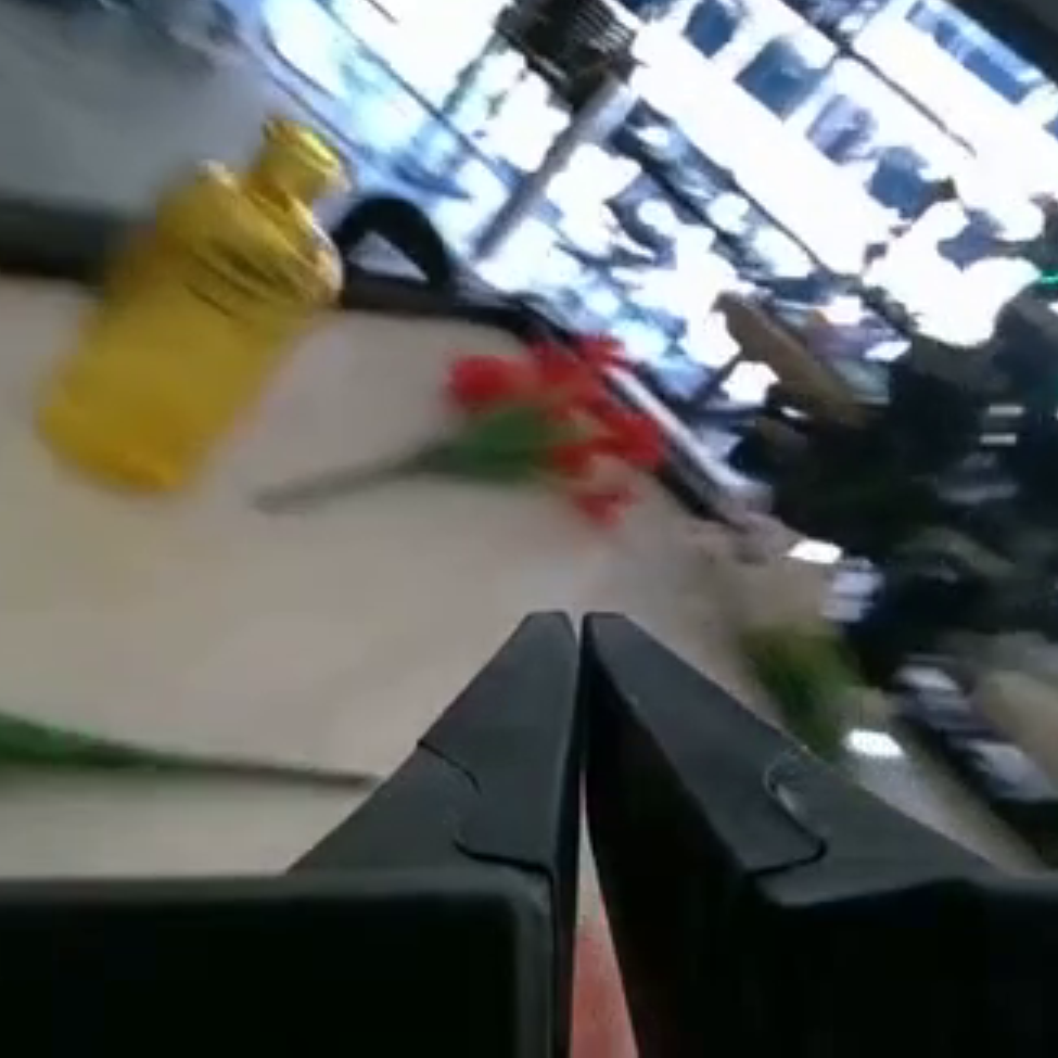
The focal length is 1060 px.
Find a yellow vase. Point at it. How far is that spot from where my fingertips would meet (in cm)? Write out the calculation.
Where the fingertips would meet: pixel (577, 666), depth ≈ 11.0 cm
Yellow vase: pixel (226, 271), depth ≈ 33.3 cm
Ahead = object depth - fingertip depth = 33.3 - 11.0 = 22.3 cm
Right of the fingertips ≈ -9.0 cm
Down from the fingertips ≈ -8.6 cm
Distance = √(ahead² + right² + down²) = √(22.3² + (-9.0)² + (-8.6)²) = 25.5 cm
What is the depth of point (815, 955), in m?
0.048
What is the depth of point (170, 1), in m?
3.810
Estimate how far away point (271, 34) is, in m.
4.270
